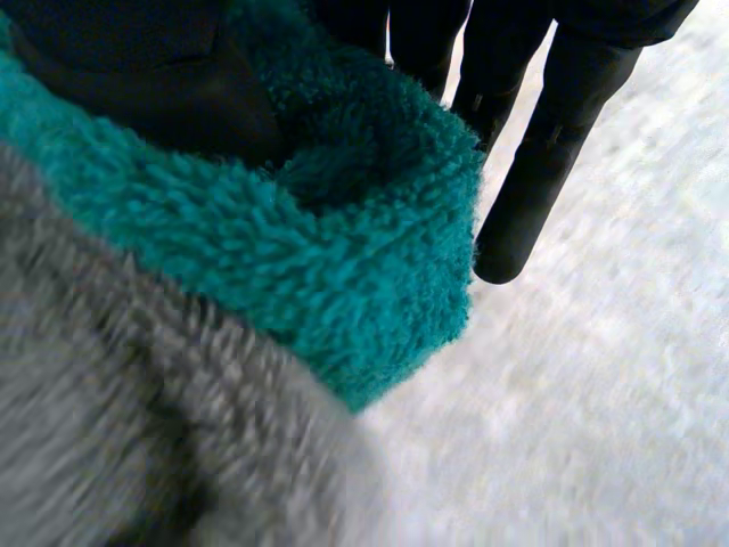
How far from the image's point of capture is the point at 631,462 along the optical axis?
0.540 metres

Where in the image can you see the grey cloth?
(137,433)

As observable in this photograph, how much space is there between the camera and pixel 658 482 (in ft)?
1.790

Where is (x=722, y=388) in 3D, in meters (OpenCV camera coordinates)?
(0.454, 0.148, 0.557)

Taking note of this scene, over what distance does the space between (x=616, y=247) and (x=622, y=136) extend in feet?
0.442

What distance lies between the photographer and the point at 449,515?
50.9 cm

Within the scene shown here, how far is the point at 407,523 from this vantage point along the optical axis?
50.2 centimetres

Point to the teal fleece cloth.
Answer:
[343,261]

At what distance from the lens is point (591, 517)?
53.3 cm

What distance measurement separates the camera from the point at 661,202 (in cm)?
54.3

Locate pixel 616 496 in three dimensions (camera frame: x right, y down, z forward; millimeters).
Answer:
(310, 274, 538)

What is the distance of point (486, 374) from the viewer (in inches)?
20.21

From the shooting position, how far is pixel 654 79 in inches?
21.30

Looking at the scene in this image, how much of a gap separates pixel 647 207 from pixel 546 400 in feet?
0.866

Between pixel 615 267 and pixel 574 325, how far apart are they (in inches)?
3.43

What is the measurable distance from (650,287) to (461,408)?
276 millimetres
